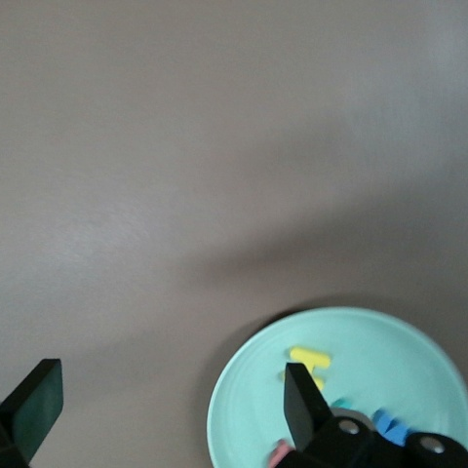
<question>What distance separates the plate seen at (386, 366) from the camera?
[A] 15.6 centimeters
[B] 30.5 centimeters</question>
<answer>B</answer>
<question>Is the plate to your left, gripper-wise?
[A] Yes
[B] No</question>
<answer>B</answer>
